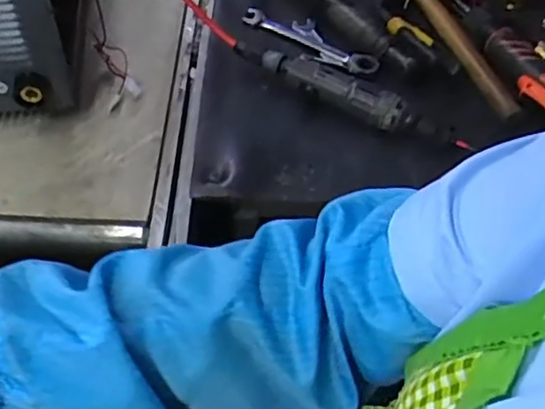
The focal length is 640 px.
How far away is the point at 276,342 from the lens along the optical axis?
348 millimetres

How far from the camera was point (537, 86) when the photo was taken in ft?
2.339

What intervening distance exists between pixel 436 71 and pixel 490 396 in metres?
0.534

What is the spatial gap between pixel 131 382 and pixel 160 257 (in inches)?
3.17

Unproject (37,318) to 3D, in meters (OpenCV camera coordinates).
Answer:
(-0.116, 0.056, 0.307)

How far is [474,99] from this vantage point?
0.709 m

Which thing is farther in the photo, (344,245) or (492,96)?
(492,96)

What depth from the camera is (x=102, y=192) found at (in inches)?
26.60

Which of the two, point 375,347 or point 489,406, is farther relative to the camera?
point 375,347

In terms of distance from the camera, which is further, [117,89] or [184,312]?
[117,89]

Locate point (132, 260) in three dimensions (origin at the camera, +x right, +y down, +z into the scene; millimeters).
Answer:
(-80, 32, 359)

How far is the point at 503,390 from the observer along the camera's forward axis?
0.847ft

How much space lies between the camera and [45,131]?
720mm

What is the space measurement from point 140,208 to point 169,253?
302 mm

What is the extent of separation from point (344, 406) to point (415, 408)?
71 millimetres

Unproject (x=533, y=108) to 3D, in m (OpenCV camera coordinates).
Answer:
(0.276, -0.103, 0.699)

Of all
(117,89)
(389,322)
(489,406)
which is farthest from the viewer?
(117,89)

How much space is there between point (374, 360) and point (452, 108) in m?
0.409

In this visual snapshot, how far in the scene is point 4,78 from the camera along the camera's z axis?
66.2 centimetres

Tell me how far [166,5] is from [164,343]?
0.671 meters

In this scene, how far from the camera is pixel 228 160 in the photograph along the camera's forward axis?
27.17 inches

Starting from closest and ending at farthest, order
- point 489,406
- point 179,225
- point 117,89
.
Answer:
point 489,406 < point 179,225 < point 117,89

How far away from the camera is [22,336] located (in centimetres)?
30.0
